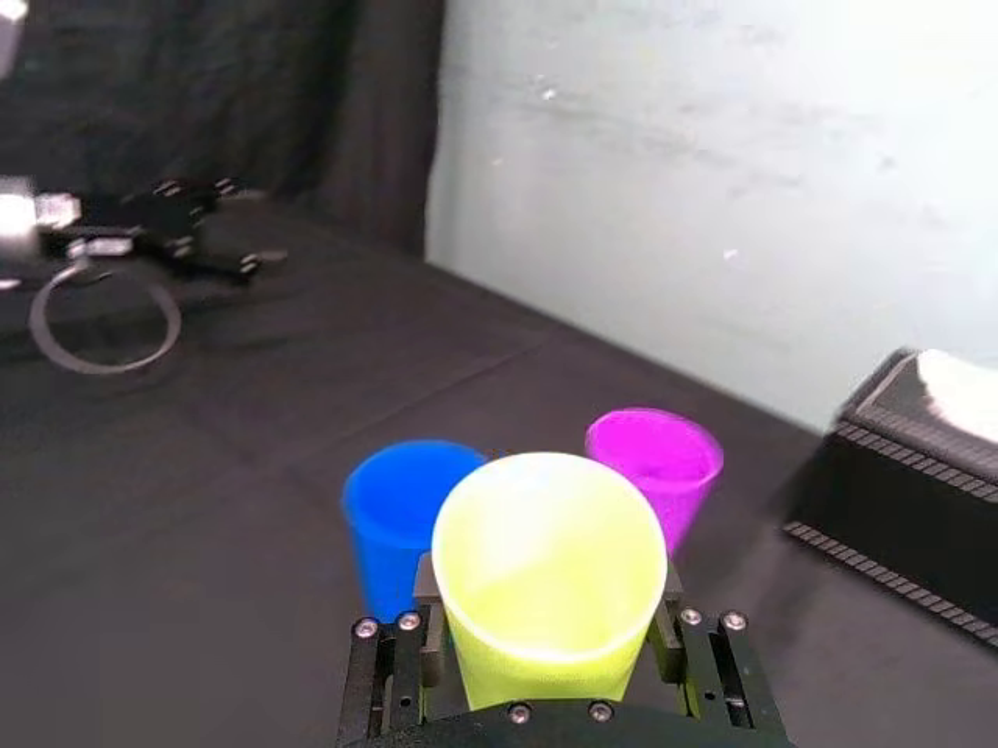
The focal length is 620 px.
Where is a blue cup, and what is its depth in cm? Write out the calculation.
Location: (406, 511)
Edge pixels: (360, 582), (431, 440)
Span in pixels = sqrt((431 - 360)^2 + (582 - 440)^2) = 159 px
True span ≈ 6.9 cm
Distance from the camera = focal length * true span / span in pixels = 620 * 6.9 / 159 = 26.9 cm
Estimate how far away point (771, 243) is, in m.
0.72
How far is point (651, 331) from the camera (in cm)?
86.5
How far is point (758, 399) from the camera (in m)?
0.79
